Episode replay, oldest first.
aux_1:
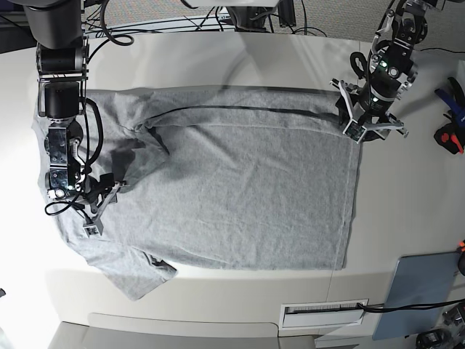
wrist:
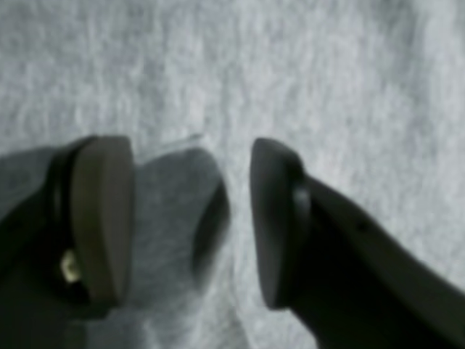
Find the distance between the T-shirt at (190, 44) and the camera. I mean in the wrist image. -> roughly 5.1 inches
